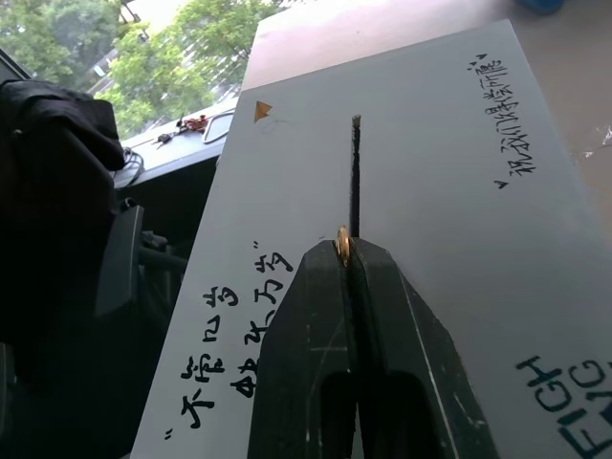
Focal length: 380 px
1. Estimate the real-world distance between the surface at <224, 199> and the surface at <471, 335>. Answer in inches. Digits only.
3.7
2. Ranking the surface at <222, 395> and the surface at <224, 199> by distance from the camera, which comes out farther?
surface at <224, 199>
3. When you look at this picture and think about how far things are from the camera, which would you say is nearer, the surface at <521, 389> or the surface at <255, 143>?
surface at <521, 389>
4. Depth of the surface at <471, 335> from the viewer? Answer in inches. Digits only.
3.4
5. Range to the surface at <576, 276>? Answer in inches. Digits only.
3.5
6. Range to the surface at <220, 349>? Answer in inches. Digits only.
4.1
